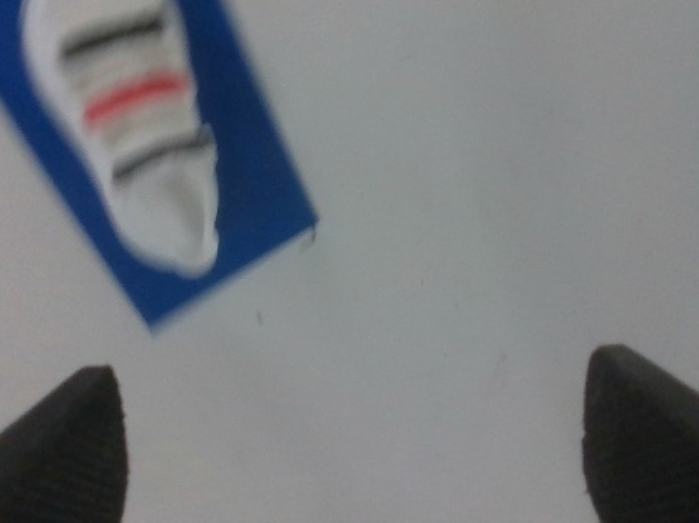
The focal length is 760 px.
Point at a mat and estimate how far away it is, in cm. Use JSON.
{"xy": [243, 156], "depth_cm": 35.8}
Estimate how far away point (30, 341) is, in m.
0.336
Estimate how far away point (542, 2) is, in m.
0.418
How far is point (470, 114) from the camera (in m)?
0.425
